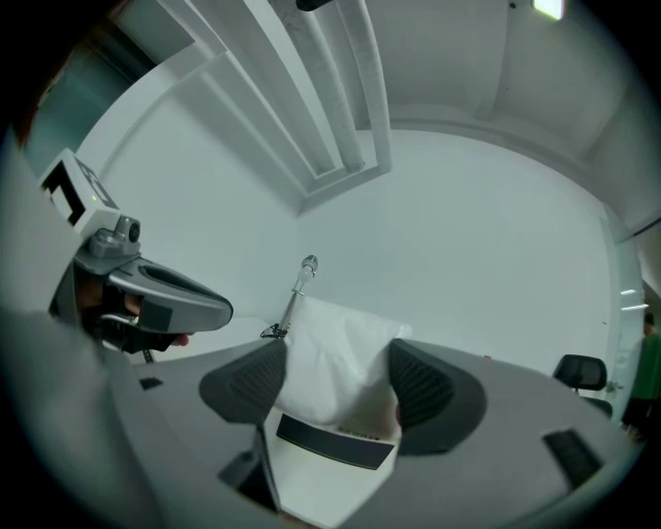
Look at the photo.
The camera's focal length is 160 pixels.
viewer distance to the tissue at column 337, row 362 = 8.7 cm.
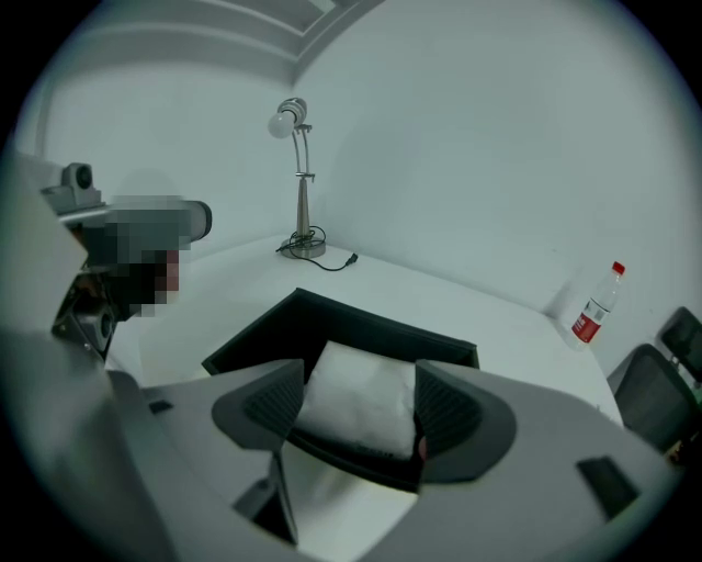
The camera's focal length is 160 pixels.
viewer distance to the spot at column 400, row 287 = 39.7 cm.
